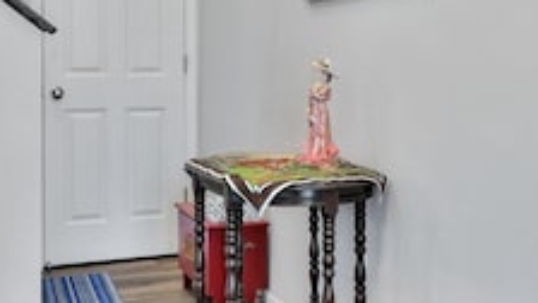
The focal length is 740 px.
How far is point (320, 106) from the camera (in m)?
2.475
